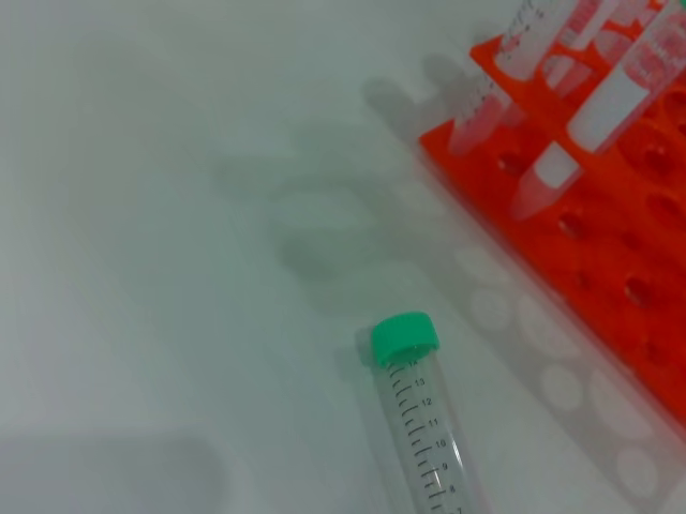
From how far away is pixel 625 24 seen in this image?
25.3cm

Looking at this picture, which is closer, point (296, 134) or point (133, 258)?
point (133, 258)

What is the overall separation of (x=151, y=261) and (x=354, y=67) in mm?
127

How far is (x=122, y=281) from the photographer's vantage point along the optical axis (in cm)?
19.9

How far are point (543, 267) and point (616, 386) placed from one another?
0.163 ft

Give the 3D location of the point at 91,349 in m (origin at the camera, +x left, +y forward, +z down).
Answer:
(0.069, 0.186, 0.025)

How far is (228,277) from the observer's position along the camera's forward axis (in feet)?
0.690

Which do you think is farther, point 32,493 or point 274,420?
point 274,420

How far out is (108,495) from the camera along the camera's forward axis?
0.555ft

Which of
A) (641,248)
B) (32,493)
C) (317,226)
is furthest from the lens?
(641,248)

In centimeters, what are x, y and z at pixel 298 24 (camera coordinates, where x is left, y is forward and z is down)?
(1.6, 27.9, -10.0)

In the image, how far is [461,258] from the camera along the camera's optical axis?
0.245 metres

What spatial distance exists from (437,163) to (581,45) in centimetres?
6.5

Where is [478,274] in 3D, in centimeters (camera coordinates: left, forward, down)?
(-5.3, 24.4, 0.5)

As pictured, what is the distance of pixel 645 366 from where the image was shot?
0.239 metres

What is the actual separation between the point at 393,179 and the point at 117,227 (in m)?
0.105

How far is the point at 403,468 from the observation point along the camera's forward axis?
198 mm

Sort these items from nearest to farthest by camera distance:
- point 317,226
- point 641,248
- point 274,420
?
point 274,420 → point 317,226 → point 641,248

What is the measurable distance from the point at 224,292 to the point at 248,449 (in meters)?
0.049

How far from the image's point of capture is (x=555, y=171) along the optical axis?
0.742 feet

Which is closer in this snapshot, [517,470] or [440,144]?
[517,470]

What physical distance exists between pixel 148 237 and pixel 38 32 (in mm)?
90

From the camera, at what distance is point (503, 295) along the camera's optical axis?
242 mm
